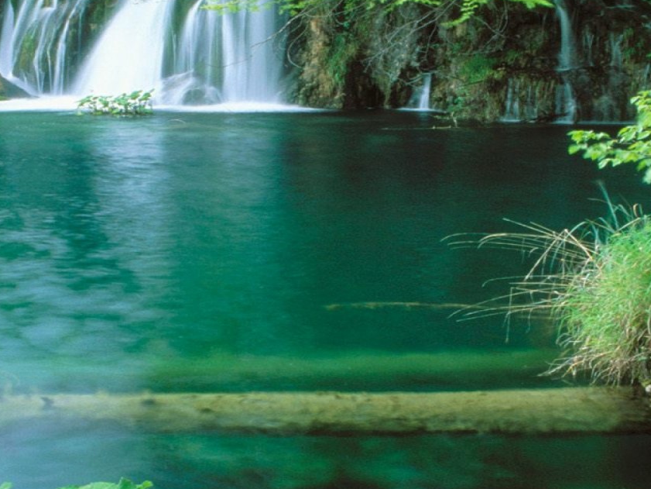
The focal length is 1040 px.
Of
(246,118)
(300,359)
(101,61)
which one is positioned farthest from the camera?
(101,61)

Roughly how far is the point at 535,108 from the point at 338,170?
7.69 m

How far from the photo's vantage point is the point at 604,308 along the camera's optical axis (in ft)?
21.8

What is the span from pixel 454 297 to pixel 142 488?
6062 mm

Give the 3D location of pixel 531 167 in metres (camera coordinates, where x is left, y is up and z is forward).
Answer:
(-3.05, 1.14, 15.72)

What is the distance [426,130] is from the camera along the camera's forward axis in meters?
20.3

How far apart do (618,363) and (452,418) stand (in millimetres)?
1271

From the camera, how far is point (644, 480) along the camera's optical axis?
5.14m

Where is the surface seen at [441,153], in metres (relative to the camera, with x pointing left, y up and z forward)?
(-1.89, 1.49, 17.22)

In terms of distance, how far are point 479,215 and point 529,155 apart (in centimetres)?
495

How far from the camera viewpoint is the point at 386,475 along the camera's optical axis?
507 cm

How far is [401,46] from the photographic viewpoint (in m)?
23.3

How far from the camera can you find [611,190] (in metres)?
14.0

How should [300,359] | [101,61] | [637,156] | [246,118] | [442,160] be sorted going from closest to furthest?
1. [637,156]
2. [300,359]
3. [442,160]
4. [246,118]
5. [101,61]

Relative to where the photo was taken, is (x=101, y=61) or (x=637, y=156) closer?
(x=637, y=156)

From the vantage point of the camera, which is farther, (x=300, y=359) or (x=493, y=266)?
(x=493, y=266)

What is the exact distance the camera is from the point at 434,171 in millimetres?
15391

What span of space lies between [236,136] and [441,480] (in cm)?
1481

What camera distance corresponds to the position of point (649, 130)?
17.1ft

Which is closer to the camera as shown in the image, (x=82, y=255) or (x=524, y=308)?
(x=524, y=308)

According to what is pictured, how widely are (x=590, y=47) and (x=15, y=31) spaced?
52.2 feet

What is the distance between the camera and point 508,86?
21.9 meters

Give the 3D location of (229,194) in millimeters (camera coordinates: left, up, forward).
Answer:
(1267, 658, 13640)
